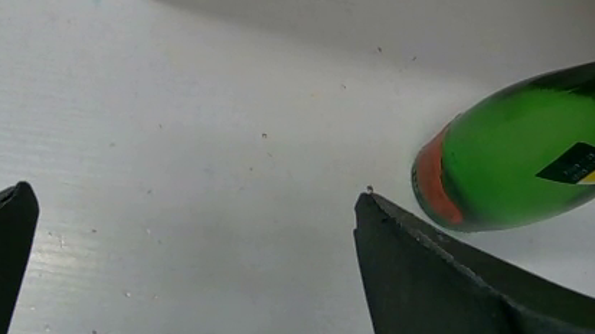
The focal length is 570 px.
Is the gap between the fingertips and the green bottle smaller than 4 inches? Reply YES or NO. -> NO.
